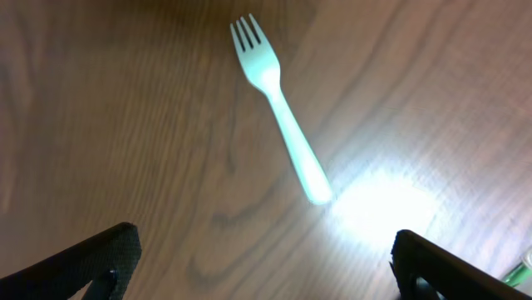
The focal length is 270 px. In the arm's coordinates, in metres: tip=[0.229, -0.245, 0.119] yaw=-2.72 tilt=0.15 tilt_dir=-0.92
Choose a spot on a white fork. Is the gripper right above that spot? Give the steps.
White fork: pixel (259, 62)
Where the gripper would land: (269, 147)
Offset right in the image: about -0.008 m
Offset up in the image: about 0.066 m
Image right, in the arm's axes = (cos(yaw), sin(yaw)) = (cos(-2.72), sin(-2.72)) = (-0.912, -0.409)
Image up, in the arm's axes = (-sin(yaw), cos(yaw)) = (0.409, -0.912)
Move = offset right * image right + offset up * image up = -0.008 * (-0.912, -0.409) + 0.066 * (0.409, -0.912) = (0.034, -0.057) m
Goal = tip + move = (0.229, -0.245) + (0.034, -0.057) = (0.263, -0.302) m
Length of the move = sqrt(0.034^2 + (-0.057)^2) = 0.066 m
Lined up (within 0.02 m)? 0.066 >= 0.02, so no
